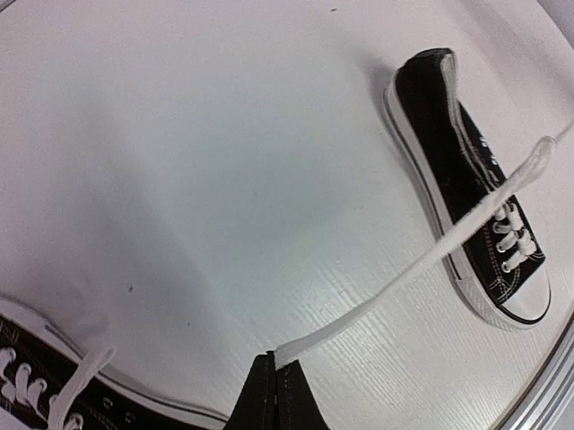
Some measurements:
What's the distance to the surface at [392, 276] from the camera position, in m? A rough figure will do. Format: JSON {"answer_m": 0.21}
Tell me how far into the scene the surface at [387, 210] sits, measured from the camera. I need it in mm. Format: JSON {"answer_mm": 222}
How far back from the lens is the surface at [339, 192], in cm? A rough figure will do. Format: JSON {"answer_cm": 22}
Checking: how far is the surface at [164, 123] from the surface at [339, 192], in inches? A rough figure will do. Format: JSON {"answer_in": 5}
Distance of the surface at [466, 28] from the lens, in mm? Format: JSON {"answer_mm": 277}
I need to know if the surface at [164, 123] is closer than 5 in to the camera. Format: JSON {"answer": false}
